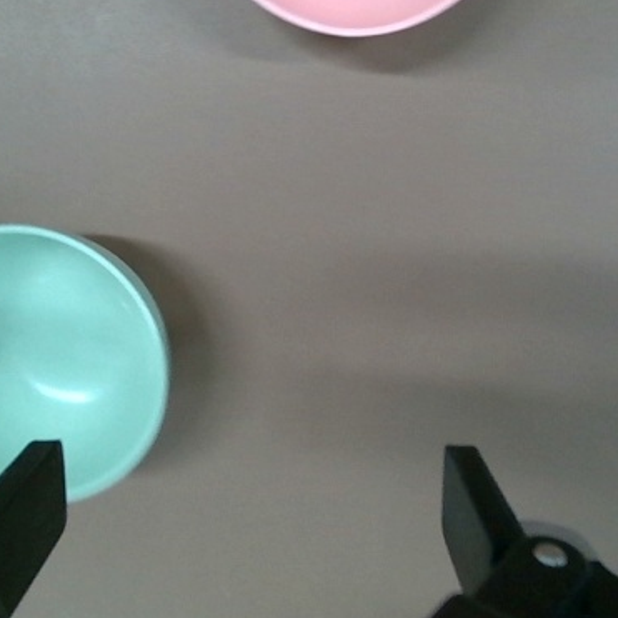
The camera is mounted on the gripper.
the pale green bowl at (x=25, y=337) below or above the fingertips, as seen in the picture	above
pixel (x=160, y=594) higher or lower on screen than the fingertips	lower
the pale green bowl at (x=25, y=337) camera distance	0.348m
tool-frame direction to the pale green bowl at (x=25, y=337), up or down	down
